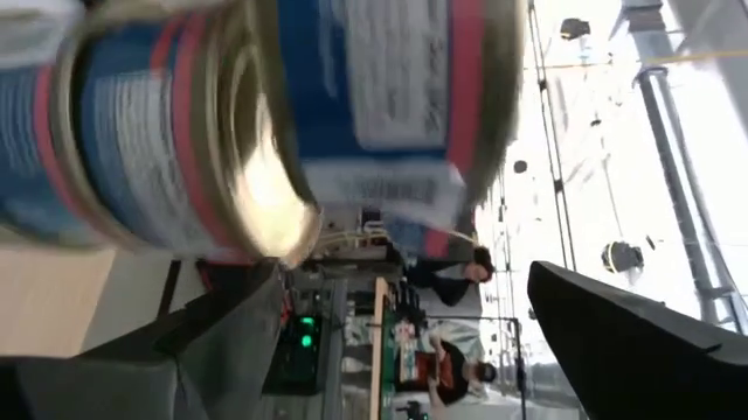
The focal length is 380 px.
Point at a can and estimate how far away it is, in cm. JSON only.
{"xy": [393, 97], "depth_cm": 6.4}
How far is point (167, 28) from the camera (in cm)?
9.3
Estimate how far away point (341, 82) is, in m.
0.063
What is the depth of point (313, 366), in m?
2.876
